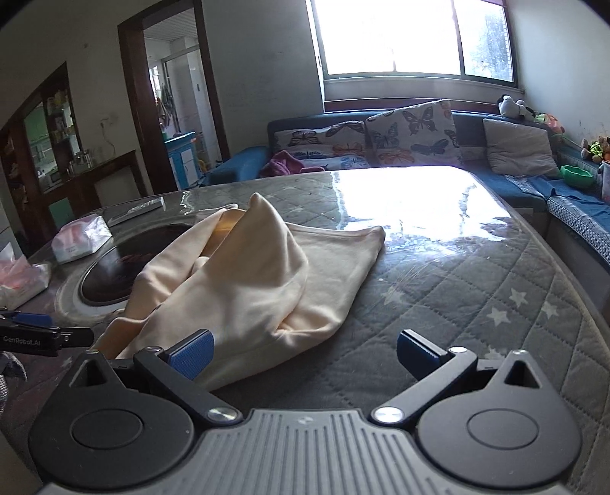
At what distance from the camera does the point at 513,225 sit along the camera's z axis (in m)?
0.326

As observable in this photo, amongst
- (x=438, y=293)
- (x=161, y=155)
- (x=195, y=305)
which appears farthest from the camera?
(x=161, y=155)

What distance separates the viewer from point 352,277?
27.0 centimetres

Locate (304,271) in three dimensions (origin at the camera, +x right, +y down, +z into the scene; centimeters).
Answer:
(0.0, 0.8, 28.9)

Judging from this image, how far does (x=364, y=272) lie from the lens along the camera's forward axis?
0.902 feet

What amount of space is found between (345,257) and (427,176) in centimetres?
34.8

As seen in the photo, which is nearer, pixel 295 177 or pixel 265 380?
pixel 265 380

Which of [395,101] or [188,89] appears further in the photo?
[188,89]

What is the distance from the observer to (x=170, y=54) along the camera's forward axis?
3120 mm

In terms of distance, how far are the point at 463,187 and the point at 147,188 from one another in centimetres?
271.1

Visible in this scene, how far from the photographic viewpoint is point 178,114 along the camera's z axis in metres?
3.694

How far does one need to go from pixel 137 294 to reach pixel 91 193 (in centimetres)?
271.8

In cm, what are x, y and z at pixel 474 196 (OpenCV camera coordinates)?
(29.3, -11.8, 42.1)

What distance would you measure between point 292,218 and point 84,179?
216.8 centimetres

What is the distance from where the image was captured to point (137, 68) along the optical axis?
5.800 ft

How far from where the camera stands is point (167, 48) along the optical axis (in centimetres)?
300.4

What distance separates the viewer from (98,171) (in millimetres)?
1785

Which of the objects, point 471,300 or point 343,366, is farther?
point 471,300

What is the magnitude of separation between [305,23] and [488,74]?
192.8 centimetres

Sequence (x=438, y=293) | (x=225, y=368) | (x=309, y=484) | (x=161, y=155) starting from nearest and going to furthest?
1. (x=309, y=484)
2. (x=225, y=368)
3. (x=438, y=293)
4. (x=161, y=155)

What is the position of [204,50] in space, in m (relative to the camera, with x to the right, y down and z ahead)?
(-0.782, -1.655, 1.633)

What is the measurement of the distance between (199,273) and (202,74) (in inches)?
192.73

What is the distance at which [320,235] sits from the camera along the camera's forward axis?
1.172 ft
